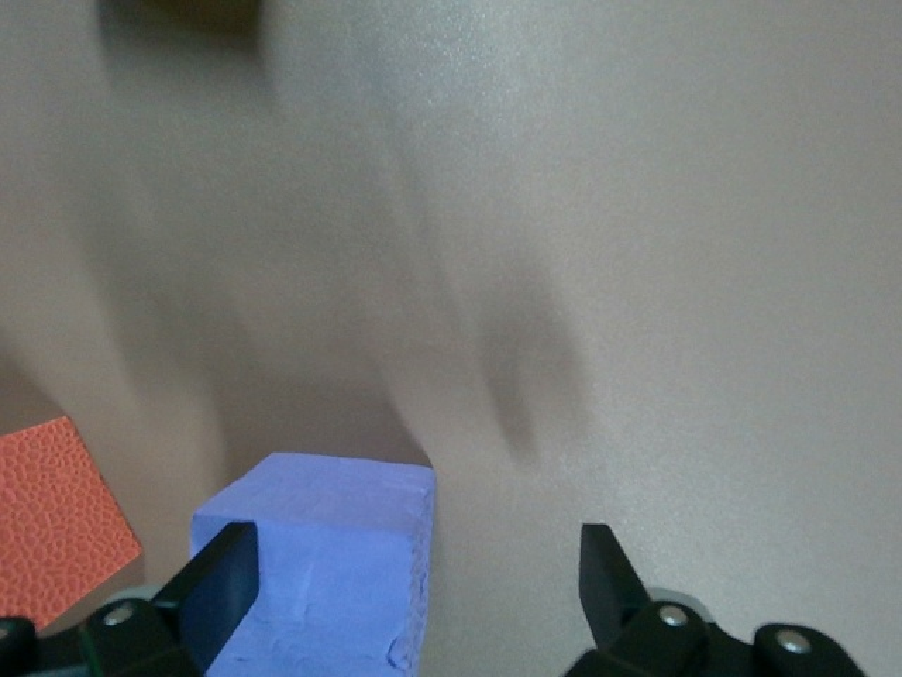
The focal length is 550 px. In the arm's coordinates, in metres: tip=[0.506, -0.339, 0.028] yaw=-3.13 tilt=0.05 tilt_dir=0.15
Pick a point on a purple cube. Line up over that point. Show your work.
Purple cube: at (317, 564)
Where the gripper would land: (421, 551)
Error right in the picture ≈ -0.025 m
Error up in the picture ≈ 0.006 m (as if seen from straight overhead; perspective puts the point's pixel below the landing spot)
Picture right, in the arm's axes = (cos(yaw), sin(yaw)) = (cos(-3.13), sin(-3.13)) = (-1.000, -0.012)
Picture up, in the arm's axes = (-sin(yaw), cos(yaw)) = (0.012, -1.000)
Move = error right × picture right + error up × picture up = -0.025 × (-1.000, -0.012) + 0.006 × (0.012, -1.000) = (0.025, -0.006) m
Goal = tip + move = (0.506, -0.339) + (0.025, -0.006) = (0.531, -0.345) m
Distance to move = √(0.025² + (-0.006)²) = 0.026 m
Lined up already (within 0.02 m)? 0.026 ≥ 0.02, so no
